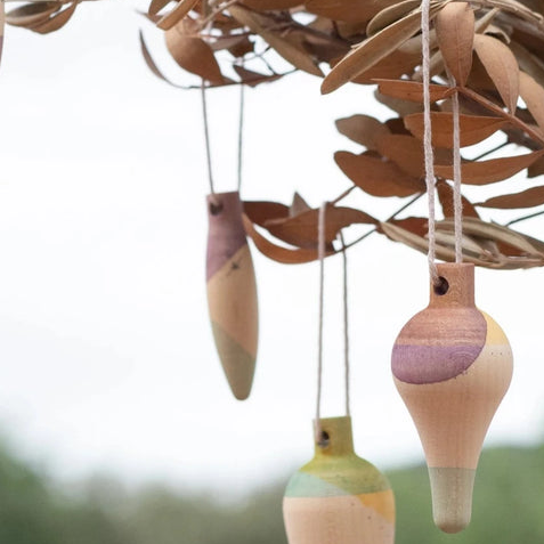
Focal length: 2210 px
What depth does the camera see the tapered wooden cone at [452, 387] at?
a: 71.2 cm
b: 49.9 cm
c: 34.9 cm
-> a
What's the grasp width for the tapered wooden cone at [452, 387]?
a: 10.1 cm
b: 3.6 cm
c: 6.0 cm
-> b
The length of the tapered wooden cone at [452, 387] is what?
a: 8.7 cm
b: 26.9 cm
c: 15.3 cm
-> a
